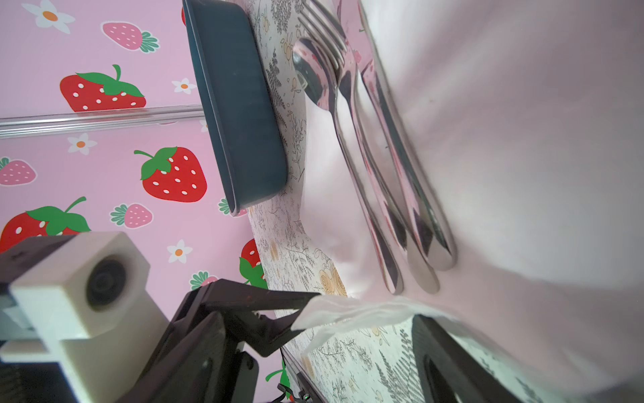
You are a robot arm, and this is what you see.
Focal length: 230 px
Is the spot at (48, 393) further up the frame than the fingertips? No.
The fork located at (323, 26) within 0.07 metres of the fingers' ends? no
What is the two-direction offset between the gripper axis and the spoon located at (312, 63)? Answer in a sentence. Shift 0.002 metres left and 0.093 metres up.
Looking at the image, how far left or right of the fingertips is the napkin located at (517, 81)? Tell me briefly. Close to 0.060 metres right.
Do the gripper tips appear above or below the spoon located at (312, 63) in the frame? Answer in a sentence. In the frame, the gripper tips are below the spoon located at (312, 63).
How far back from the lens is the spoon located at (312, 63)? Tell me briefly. Close to 0.143 metres.
